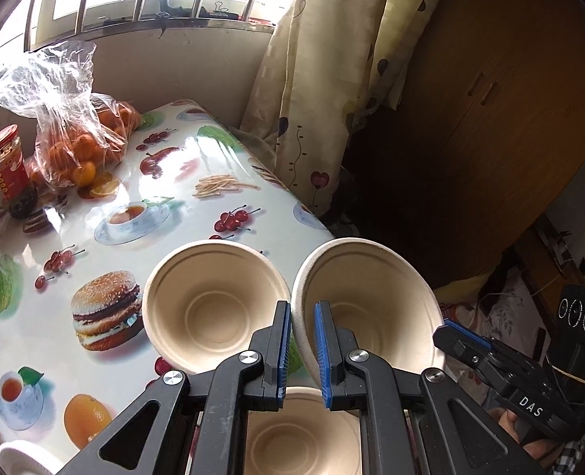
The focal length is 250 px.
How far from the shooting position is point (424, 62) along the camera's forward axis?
60.4 centimetres

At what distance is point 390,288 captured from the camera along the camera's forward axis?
0.607 ft

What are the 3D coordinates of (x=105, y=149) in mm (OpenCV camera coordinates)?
(-283, -135, 275)

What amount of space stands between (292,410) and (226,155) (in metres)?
0.370

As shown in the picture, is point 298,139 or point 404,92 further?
point 404,92

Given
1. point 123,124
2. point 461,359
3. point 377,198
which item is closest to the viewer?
point 461,359

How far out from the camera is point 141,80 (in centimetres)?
40.3

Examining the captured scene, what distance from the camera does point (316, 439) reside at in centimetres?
17.0

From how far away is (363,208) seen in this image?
98.8 cm

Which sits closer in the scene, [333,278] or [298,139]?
[333,278]

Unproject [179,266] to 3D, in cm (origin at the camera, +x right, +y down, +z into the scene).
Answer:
(-10.7, 2.7, 21.6)

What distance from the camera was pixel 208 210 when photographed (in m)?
0.317

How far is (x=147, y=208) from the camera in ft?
0.956

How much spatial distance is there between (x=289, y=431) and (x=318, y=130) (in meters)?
0.507

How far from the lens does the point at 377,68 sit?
621 mm

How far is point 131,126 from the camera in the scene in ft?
1.132

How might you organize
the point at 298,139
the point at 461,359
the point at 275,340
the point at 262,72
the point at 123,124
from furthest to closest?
the point at 262,72, the point at 298,139, the point at 123,124, the point at 461,359, the point at 275,340

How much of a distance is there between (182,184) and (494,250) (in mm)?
915

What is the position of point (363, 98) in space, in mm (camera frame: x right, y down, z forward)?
(152, -307, 465)

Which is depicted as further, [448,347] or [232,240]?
[232,240]

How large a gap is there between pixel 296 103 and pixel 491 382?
20.31 inches

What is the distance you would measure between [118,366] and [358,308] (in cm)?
23.1

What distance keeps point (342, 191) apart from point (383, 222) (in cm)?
31.8
